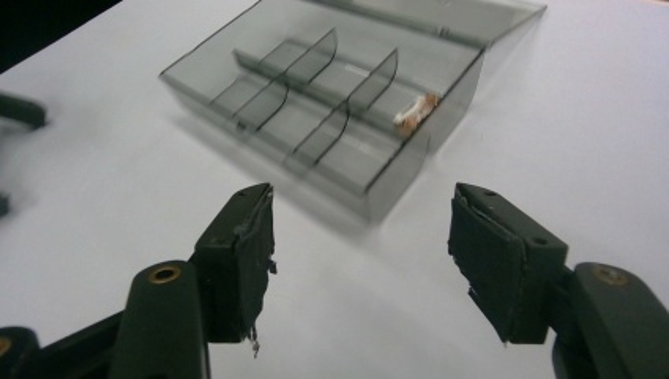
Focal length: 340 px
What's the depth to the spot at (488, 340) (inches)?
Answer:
~6.3 in
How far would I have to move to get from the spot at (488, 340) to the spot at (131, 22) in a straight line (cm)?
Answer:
~46.1 cm
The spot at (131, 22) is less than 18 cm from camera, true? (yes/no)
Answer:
no
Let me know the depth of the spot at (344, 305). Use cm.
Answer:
~17.9 cm
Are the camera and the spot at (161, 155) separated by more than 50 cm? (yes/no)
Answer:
no
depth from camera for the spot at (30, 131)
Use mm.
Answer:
~309 mm
